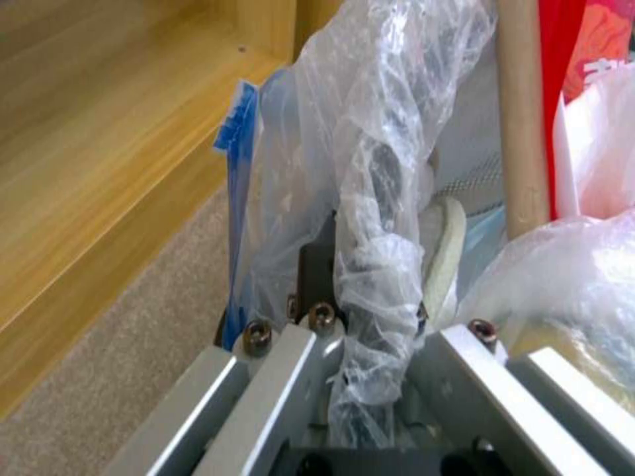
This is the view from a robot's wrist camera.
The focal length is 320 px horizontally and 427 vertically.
Along the viewing direction, how far away is the crinkled translucent liner @ 370,218?
A. 1.8 inches B. 14.4 inches C. 3.6 inches D. 7.2 inches
C.
Is point 380,259 nearer to the point the photo was taken from than point 317,219?
A. No B. Yes
B.
Which of point 325,456 or point 34,65 is the shorter distance from the camera?
A. point 325,456 B. point 34,65
A.
farther from camera: point 63,225 than point 215,401?
A. Yes B. No
A.
Measure the straight-line distance from the crinkled translucent liner @ 370,218 to point 215,401.
A. 4.6 inches B. 2.1 inches
B.
Checking: how far is point 426,116 from my camera right now?
A. 4.0 inches B. 2.2 inches
A.
What's the as-the-crow-flies distance from point 63,225 to point 34,65?
A. 5.4 inches B. 16.0 inches C. 9.3 inches D. 27.5 inches
C.
In the actual world, point 317,219 is how far from point 426,116?
A. 2.0 inches B. 1.2 inches
A.
